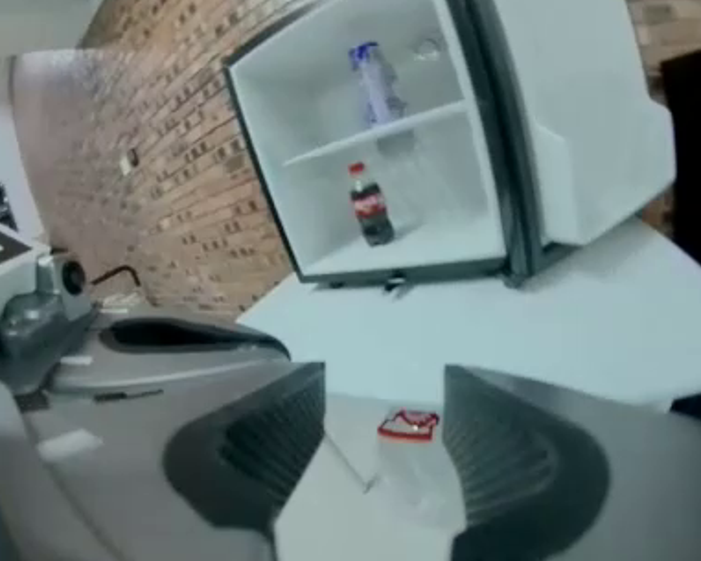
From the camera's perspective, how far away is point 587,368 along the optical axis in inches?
8.34

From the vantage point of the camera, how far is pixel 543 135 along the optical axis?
232 mm

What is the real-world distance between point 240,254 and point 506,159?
1239 mm

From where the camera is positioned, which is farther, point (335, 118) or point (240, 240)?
point (240, 240)

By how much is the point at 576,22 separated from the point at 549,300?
0.396m

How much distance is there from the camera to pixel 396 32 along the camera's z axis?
390mm

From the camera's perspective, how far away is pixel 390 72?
0.463m

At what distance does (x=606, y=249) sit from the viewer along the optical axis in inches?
13.12

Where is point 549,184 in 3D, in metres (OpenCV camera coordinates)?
(0.225, -0.104, 0.256)

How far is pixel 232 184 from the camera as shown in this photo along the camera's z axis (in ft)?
3.541

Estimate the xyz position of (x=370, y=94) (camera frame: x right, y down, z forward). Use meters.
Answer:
(0.027, -0.284, 0.368)

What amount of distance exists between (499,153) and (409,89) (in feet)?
1.034

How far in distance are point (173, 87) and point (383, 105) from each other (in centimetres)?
117.6

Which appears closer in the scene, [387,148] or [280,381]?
[280,381]

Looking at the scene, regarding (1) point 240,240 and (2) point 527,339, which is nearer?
(2) point 527,339

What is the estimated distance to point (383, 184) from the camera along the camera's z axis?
599 millimetres

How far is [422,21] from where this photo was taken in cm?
35.5

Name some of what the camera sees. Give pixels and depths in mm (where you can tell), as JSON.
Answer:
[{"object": "blue-labelled bottle", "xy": [372, 83], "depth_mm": 357}, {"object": "small red-marked clear scrap", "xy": [413, 425]}, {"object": "dark cola bottle", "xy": [368, 208], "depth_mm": 491}]
